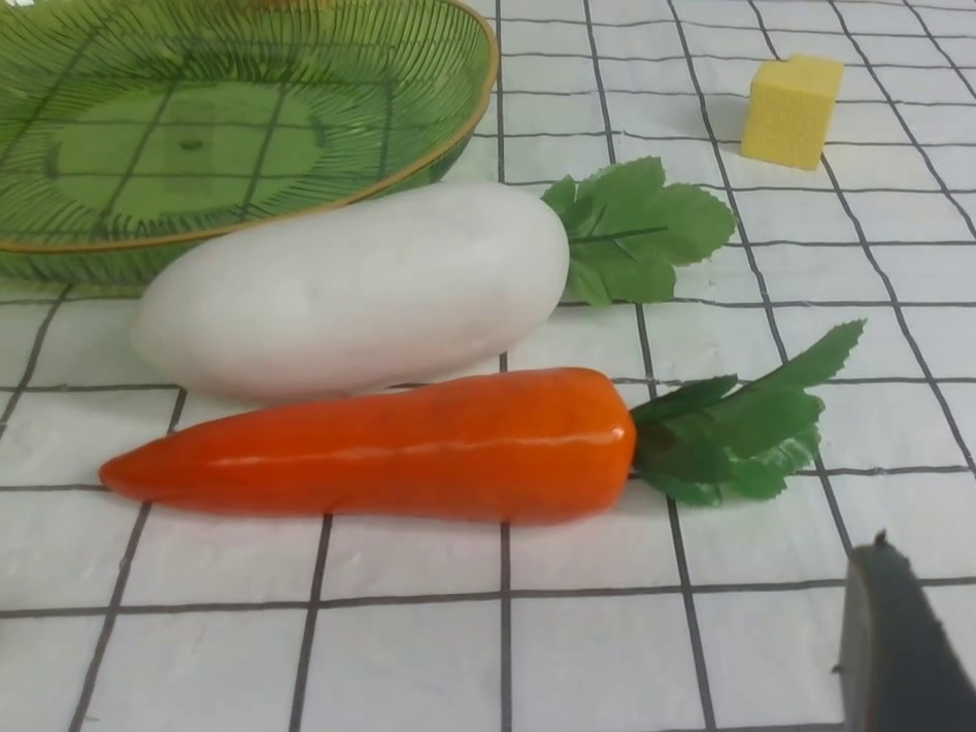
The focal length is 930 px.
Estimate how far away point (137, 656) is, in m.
0.236
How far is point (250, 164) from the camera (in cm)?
39.3
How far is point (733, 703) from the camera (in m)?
0.233
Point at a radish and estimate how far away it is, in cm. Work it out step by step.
Position in the image: (358, 288)
Endpoints: (138, 352), (568, 250)
Apparent span = √((568 − 138)² + (352 − 250)²) = 442 px
Real span ≈ 13.2 cm
Distance = focal length × real span / apparent span = 930 × 13.2 / 442 = 27.8 cm
